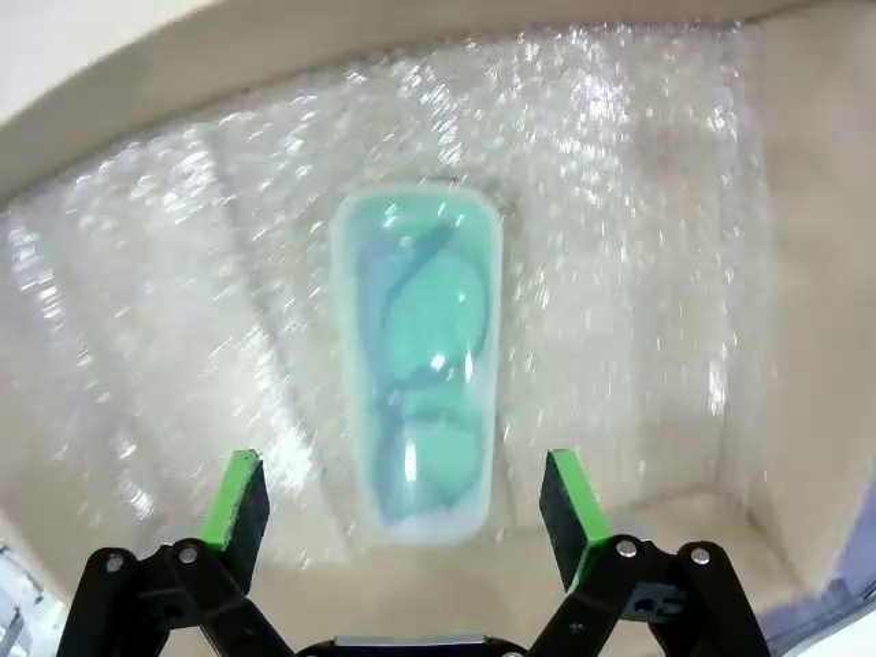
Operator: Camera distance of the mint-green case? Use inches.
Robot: 7.5 inches
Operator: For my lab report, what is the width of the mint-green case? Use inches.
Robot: 2.6 inches
